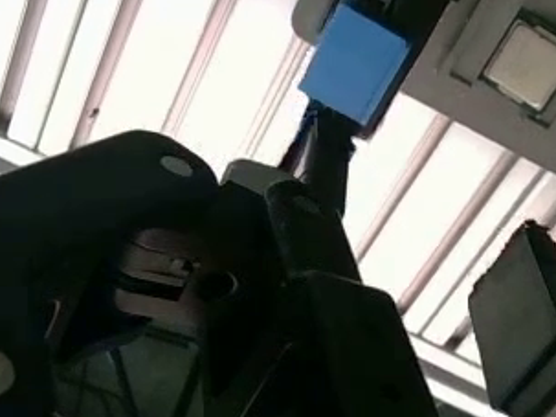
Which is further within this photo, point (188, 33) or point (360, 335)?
point (188, 33)

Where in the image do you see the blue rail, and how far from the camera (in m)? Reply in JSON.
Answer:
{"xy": [353, 68], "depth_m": 0.194}

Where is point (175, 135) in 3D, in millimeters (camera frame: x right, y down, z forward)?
(-52, -38, 394)

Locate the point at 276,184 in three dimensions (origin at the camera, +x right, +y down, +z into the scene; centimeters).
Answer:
(0.0, -0.4, 11.9)

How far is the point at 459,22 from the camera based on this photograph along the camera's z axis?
32.9 centimetres

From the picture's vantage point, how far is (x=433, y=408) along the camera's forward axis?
78mm

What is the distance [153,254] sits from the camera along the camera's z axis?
10.3 cm

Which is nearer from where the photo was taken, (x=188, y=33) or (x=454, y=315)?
(x=188, y=33)

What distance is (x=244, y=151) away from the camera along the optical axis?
0.391 meters

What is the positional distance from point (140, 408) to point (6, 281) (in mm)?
1597

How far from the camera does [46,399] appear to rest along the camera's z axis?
0.068 m

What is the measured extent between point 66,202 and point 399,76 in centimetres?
12.3

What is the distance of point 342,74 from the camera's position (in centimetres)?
19.6

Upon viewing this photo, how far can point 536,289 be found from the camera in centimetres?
13.0

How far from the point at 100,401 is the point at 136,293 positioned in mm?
1581

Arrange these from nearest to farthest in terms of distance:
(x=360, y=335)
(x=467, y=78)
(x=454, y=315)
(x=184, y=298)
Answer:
(x=360, y=335) → (x=184, y=298) → (x=467, y=78) → (x=454, y=315)

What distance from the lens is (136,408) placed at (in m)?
1.586
